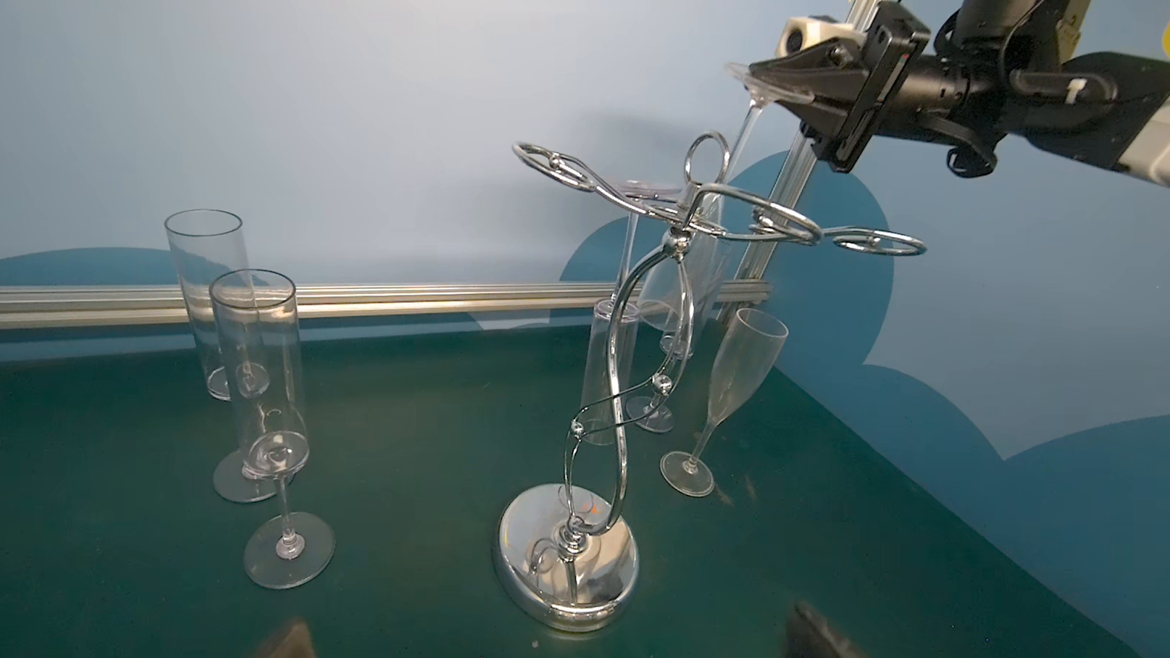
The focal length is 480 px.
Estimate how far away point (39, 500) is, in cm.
40.6
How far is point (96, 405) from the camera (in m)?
0.490
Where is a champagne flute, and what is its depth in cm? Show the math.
Location: (753, 338)
Opposite edges: (679, 490), (767, 313)
Apparent size = √((767 - 679)² + (490 - 313)²) = 198 px
Real size ≈ 21.8 cm
Distance from the camera = focal length · real size / apparent size = 480 · 21.8 / 198 = 52.8 cm
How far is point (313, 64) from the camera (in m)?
0.503
